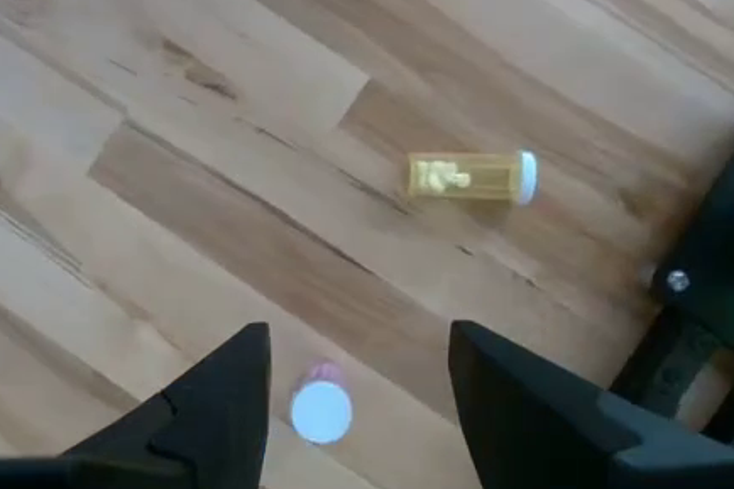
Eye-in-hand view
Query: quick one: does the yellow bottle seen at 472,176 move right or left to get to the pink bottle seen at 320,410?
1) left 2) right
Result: 1
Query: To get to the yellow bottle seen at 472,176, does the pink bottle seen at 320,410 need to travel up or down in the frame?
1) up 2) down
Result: 1
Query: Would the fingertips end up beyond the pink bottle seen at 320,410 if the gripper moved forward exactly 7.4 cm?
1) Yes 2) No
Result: 2
